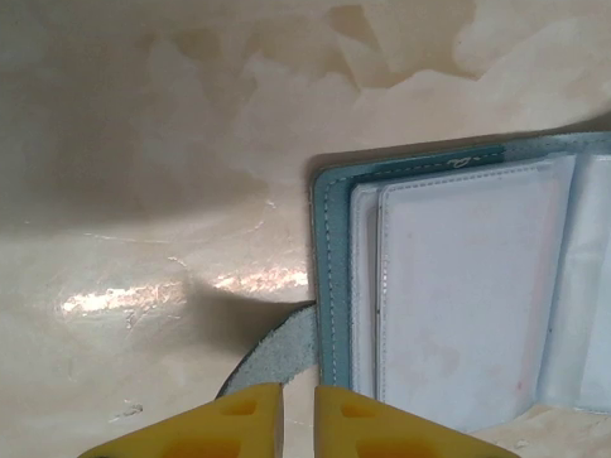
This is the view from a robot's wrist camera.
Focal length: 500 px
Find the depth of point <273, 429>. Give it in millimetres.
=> 74mm
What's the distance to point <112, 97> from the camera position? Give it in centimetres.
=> 11.0cm
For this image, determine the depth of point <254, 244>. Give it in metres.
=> 0.134m
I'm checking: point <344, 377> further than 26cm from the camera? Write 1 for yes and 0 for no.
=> 0
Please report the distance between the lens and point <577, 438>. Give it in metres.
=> 0.211m
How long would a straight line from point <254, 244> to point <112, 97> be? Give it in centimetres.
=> 5.1cm
